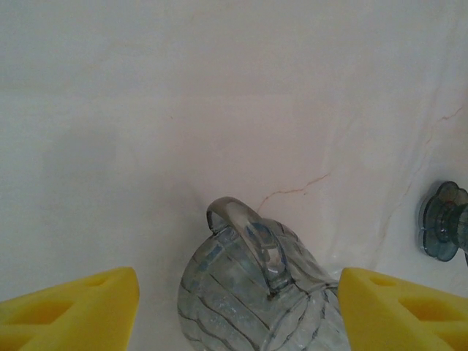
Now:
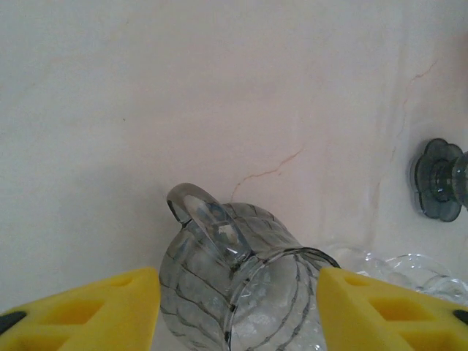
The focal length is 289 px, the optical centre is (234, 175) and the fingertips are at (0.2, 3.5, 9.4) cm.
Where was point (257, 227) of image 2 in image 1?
[286, 249]
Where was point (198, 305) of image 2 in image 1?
[225, 318]
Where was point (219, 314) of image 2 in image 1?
[252, 335]
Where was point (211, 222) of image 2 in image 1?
[259, 243]
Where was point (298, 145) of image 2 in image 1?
[327, 169]
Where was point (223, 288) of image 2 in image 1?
[259, 310]
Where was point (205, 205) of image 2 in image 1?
[251, 224]
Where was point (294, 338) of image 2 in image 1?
out of view
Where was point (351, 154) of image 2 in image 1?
[371, 184]
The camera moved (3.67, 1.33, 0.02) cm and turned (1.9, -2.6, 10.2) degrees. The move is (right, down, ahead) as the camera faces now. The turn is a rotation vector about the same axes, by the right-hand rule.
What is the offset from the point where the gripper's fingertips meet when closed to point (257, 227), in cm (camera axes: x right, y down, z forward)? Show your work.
In image 1: (286, 249)
Lens distortion: small
Without the rotation = (286, 249) rotated by (-1.9, 2.6, -10.2) degrees = (314, 248)
Disparity in x = 314 - 257 = 57 px
Pixels from centre = 314 - 234 = 80 px
Depth = (focal length · move right - pixels from centre · move ahead) / disparity = (289 · 3.67 - 80 · 0.02) / 57 = (1060.63 - 1.6) / 57 = 1059.03 / 57 = 18.6 cm
Right of the camera = (x - centre x) · depth / focal length = (257 - 234) · 18.6 / 289 = 1.5 cm
Down from the camera = (y - centre y) · depth / focal length = (227 - 175) · 18.6 / 289 = 3.3 cm
Offset = (right, down, depth) - fingertips = (1.5, 3.3, 18.6) - (0.2, 3.5, 9.4) = (1.3, -0.2, 9.2) cm
Is that point where the fingertips would close? no
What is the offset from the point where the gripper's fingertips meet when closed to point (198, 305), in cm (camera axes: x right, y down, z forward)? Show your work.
In image 1: (225, 318)
Lens distortion: small
Without the rotation = (225, 318) rotated by (-1.9, 2.6, -10.2) degrees = (265, 328)
Disparity in x = 265 - 198 = 67 px
Pixels from centre = 265 - 234 = 31 px
Depth = (focal length · move right - pixels from centre · move ahead) / disparity = (289 · 3.67 - 31 · 0.02) / 67 = (1060.63 - 0.62) / 67 = 1060.01 / 67 = 15.8 cm
Right of the camera = (x - centre x) · depth / focal length = (198 - 234) · 15.8 / 289 = -2.0 cm
Down from the camera = (y - centre y) · depth / focal length = (305 - 175) · 15.8 / 289 = 7.1 cm
Offset = (right, down, depth) - fingertips = (-2.0, 7.1, 15.8) - (0.2, 3.5, 9.4) = (-2.2, 3.6, 6.4) cm
Is that point where the fingertips would close? no
